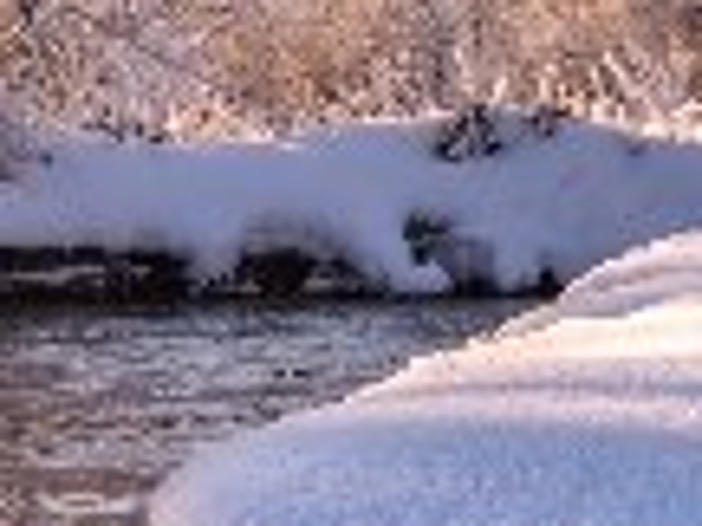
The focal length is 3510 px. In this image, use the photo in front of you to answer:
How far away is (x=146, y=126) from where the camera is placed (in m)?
11.5

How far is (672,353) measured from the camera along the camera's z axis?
4855 mm

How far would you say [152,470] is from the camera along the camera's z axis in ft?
19.6

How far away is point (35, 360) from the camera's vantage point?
809cm

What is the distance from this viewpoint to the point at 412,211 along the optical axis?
10521 mm

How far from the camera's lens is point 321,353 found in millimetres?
8212

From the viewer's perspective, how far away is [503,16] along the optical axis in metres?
25.8

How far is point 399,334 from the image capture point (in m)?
8.80
